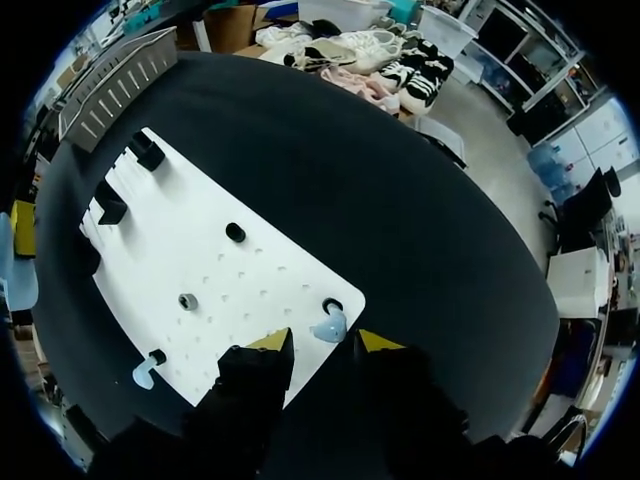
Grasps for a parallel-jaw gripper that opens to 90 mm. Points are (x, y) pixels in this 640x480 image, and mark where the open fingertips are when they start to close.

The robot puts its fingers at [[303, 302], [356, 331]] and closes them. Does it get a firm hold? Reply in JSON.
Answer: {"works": true}

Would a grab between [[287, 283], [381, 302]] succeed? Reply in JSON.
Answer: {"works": false, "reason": "slips"}

